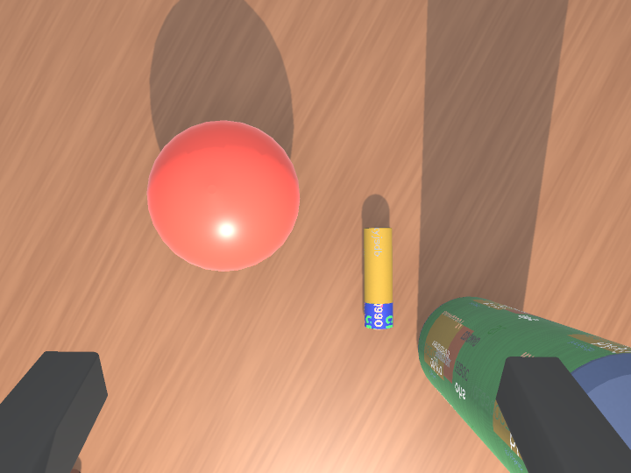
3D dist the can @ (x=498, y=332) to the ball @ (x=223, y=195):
113 mm
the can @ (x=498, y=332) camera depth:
180 mm
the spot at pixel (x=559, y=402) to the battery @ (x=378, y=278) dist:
169 mm
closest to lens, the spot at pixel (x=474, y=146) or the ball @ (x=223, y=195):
the ball @ (x=223, y=195)
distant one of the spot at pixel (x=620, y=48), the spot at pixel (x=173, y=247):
the spot at pixel (x=620, y=48)
